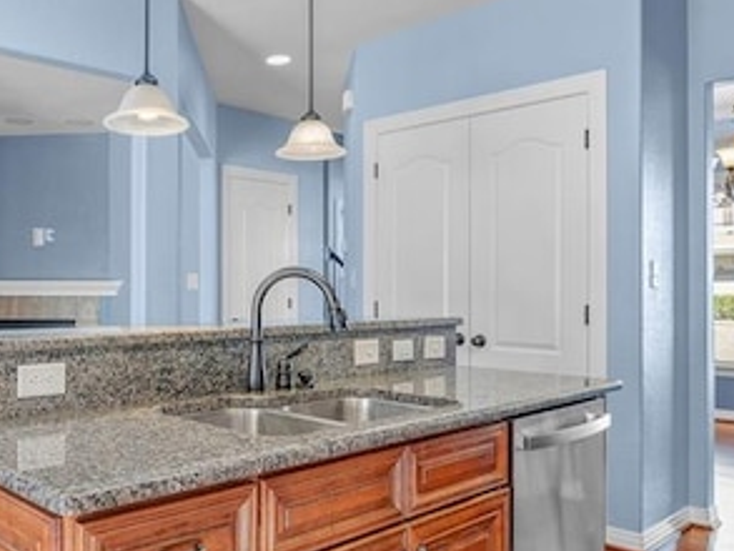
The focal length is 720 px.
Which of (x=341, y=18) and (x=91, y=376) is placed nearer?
(x=91, y=376)

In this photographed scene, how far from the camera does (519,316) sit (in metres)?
4.06

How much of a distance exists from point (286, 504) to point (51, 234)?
5.27m

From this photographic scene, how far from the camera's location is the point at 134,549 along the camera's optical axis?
3.72 ft

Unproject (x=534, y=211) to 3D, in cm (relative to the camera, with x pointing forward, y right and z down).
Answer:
(405, 81, -33)

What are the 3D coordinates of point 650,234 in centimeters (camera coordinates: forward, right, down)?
(381, 127, -19)

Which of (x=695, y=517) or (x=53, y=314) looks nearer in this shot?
(x=695, y=517)

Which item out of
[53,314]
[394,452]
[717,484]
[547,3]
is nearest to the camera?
[394,452]

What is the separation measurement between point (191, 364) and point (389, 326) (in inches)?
38.1

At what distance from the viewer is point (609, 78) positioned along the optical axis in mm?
3805

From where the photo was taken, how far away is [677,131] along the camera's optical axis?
4128mm

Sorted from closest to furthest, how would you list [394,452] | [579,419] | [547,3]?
[394,452] → [579,419] → [547,3]

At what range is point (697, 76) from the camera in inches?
167

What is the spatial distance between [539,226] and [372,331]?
5.46ft

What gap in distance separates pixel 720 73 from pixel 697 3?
397 mm

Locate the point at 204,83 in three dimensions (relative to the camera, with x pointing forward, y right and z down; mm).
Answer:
(5009, -1167, -1358)

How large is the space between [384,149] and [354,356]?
2269 millimetres

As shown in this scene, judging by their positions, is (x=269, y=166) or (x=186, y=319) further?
(x=269, y=166)

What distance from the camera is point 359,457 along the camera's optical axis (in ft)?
5.17

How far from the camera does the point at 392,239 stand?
455cm

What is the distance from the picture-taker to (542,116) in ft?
13.2

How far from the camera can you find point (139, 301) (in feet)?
12.7

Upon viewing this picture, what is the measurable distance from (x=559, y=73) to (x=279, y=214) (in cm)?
338
